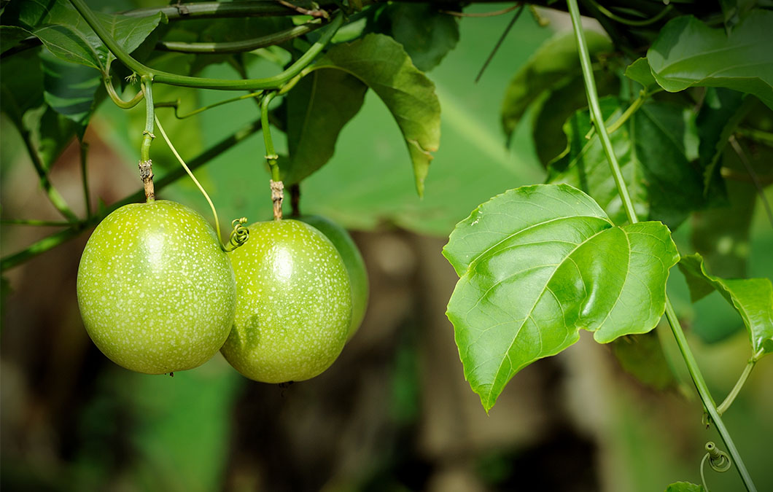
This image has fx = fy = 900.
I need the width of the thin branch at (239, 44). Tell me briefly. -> 5 mm, roughly.
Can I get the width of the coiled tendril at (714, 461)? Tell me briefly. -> Somewhere near 12 mm.
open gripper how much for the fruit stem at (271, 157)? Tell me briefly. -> Probably around 5 mm.
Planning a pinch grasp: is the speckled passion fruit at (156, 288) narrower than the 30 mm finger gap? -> Nope.
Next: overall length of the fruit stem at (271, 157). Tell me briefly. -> Approximately 54 mm.
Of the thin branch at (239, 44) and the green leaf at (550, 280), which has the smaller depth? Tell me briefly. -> the green leaf
